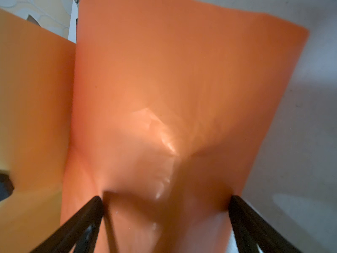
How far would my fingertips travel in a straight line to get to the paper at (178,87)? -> Approximately 7cm.
